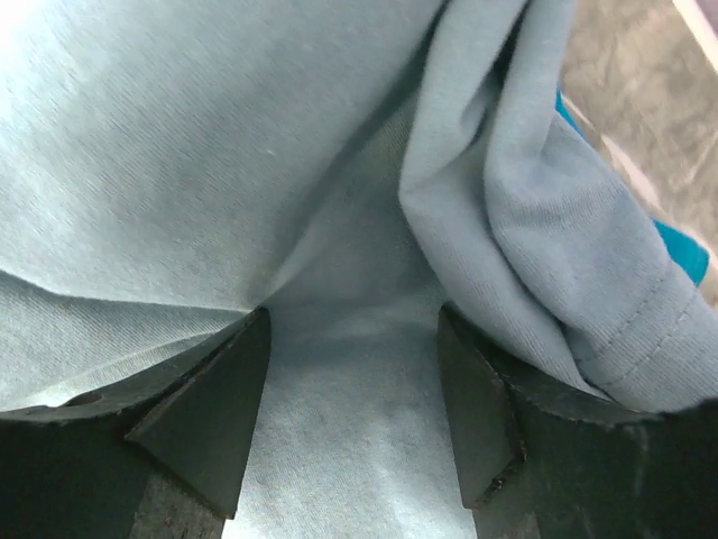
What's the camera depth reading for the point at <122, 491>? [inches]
2.5 in
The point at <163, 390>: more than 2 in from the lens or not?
yes
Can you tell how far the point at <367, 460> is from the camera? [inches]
6.0 in
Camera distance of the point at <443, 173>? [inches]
4.8 in
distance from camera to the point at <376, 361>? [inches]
5.9 in
